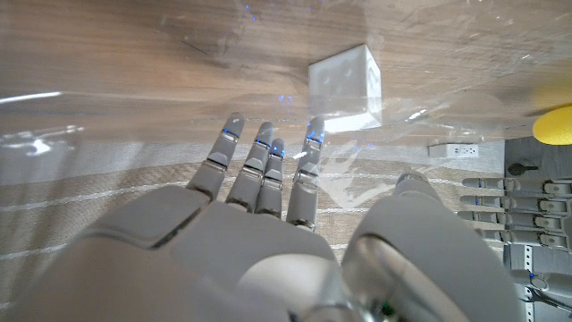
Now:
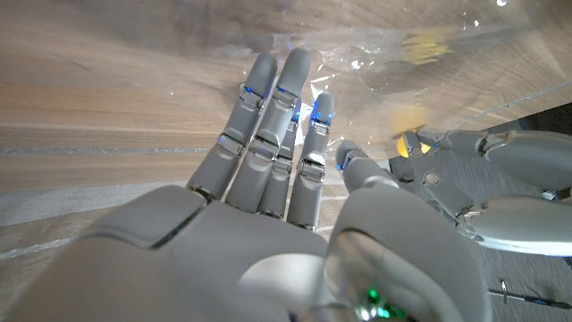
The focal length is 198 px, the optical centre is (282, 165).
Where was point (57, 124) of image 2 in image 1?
[179, 97]
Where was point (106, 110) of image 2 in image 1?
[213, 86]
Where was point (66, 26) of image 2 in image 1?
[194, 16]
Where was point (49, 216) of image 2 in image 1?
[171, 163]
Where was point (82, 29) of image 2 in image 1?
[205, 17]
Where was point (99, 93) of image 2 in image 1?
[210, 72]
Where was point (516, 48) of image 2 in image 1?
out of view
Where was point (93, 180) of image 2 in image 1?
[197, 139]
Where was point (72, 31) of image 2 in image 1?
[198, 21]
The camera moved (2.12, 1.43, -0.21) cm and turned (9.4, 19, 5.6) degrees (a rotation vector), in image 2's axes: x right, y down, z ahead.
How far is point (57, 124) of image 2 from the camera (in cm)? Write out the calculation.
Same point in image 1: (179, 97)
Lens distortion: small
Without the rotation = (179, 97) rotated by (-9.4, -19, -5.6) degrees = (75, 134)
Disparity in x = 75 - 57 = 18 px
Pixels from centre = 75 - 282 = -207 px
Depth = (focal length * move right - pixels from centre * move ahead) / disparity = (198 * 2.12 - (-207) * (-0.21)) / 18 = (419.76 - 43.47) / 18 = 376.29 / 18 = 20.9 cm
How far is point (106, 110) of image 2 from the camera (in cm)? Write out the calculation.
Same point in image 1: (213, 86)
Lens distortion: small
Without the rotation = (213, 86) rotated by (-9.4, -19, -5.6) degrees = (125, 122)
Disparity in x = 125 - 106 = 19 px
Pixels from centre = 125 - 282 = -157 px
Depth = (focal length * move right - pixels from centre * move ahead) / disparity = (198 * 2.12 - (-157) * (-0.21)) / 19 = (419.76 - 32.97) / 19 = 386.79 / 19 = 20.4 cm
